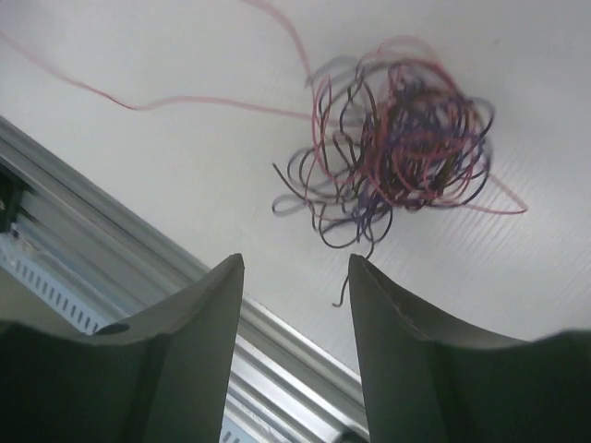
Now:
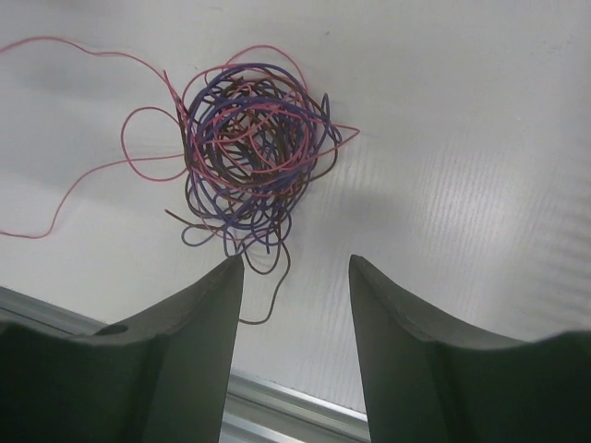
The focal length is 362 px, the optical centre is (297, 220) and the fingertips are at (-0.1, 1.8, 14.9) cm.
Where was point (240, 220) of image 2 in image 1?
[344, 202]
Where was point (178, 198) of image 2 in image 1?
[291, 159]
